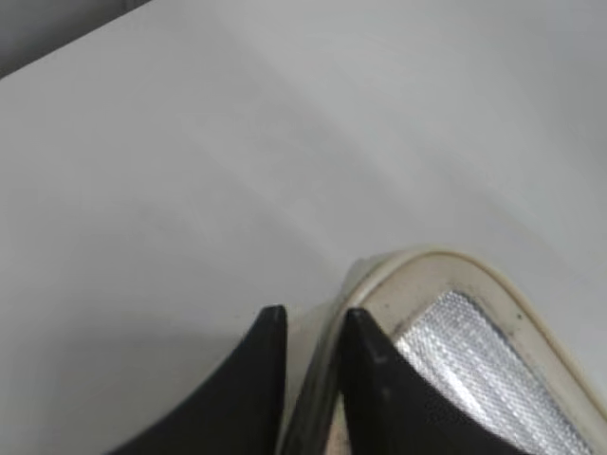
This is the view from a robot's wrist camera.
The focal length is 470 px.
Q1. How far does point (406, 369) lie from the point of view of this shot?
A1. About 8.7cm.

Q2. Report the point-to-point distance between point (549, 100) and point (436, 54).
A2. About 10.5cm.

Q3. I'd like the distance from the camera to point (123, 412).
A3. About 21.3cm.

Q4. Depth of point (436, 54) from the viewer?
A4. About 37.1cm.

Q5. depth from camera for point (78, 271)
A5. About 23.2cm.

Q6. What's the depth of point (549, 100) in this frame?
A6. About 38.9cm.

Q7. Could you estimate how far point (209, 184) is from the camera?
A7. About 27.0cm.

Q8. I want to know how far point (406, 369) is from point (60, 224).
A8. About 20.9cm.

